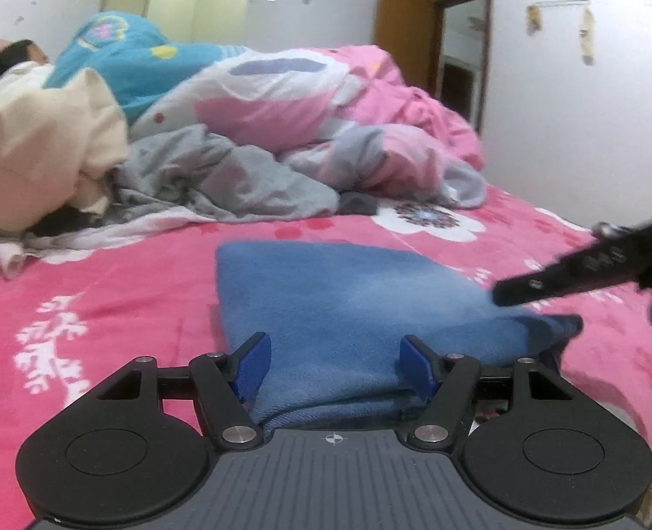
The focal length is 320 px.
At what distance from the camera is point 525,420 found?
0.06 m

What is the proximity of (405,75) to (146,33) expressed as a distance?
2469 millimetres

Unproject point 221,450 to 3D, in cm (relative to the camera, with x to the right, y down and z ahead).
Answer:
(-2.2, 3.8, 5.7)

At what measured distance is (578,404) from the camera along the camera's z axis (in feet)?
0.19

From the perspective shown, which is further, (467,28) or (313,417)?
(467,28)

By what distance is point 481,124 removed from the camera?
207.0 cm

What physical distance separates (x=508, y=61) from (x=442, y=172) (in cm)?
190.6

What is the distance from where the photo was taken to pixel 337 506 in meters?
0.04

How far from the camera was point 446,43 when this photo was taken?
2450mm

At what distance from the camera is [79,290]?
262 millimetres

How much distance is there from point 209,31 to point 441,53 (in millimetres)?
2142

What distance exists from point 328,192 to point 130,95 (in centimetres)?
43.1

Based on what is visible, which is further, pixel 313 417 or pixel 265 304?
pixel 265 304

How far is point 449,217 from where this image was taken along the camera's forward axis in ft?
2.04

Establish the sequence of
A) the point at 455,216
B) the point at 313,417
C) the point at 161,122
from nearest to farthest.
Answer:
the point at 313,417
the point at 161,122
the point at 455,216

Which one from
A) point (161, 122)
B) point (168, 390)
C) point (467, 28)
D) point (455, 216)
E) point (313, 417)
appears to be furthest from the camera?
point (467, 28)

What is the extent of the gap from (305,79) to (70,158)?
48.2 cm

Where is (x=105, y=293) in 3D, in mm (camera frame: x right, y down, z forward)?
(-215, 28, 263)

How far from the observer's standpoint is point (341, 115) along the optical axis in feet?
2.26

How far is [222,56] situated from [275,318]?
0.68 metres

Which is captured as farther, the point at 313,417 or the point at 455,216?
the point at 455,216

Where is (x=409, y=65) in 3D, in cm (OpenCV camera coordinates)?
(72.3, -175.4, 239.5)

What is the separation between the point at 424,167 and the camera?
60.6cm
